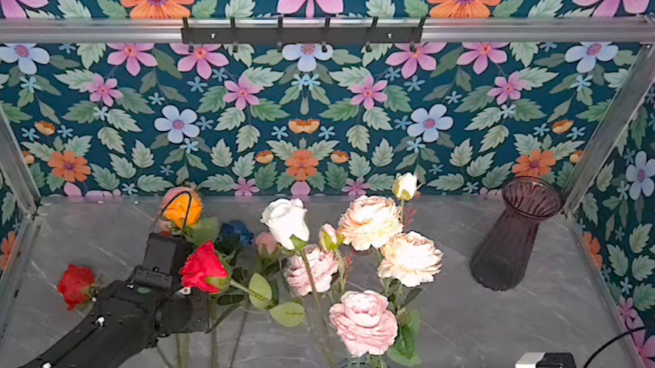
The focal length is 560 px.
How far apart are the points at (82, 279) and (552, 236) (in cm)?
94.5
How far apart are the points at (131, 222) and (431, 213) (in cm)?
64.0
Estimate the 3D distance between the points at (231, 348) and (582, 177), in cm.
81.8
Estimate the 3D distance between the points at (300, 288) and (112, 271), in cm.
53.9
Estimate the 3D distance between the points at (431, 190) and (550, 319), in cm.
36.8
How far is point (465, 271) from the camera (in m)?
1.104
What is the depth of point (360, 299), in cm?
65.6
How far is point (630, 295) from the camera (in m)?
1.073
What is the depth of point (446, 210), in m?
1.216
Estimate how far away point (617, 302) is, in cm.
110.7
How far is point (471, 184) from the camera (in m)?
1.234
